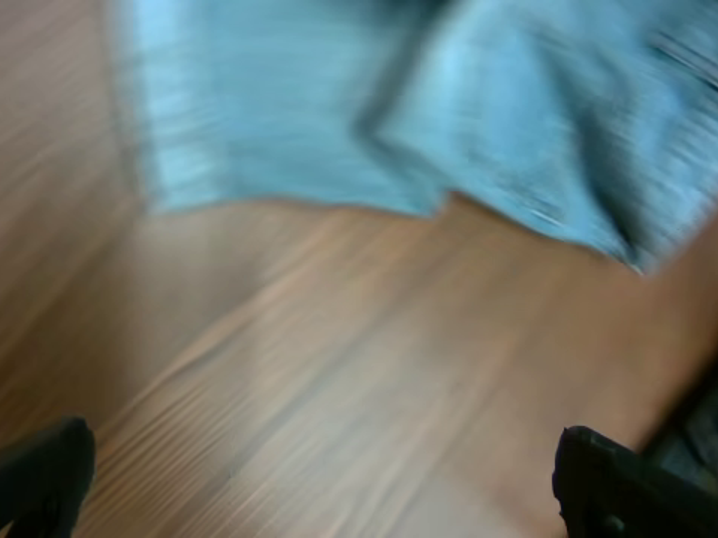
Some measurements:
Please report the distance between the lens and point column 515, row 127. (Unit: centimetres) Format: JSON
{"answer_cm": 35.7}

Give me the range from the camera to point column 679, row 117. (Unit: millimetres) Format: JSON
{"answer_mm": 432}

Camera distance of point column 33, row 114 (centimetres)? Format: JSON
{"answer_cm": 22.8}

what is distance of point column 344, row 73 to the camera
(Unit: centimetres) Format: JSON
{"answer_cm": 29.6}

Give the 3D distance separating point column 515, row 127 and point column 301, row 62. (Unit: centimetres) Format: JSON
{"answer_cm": 16.5}

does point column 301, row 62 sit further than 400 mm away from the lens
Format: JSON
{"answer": false}

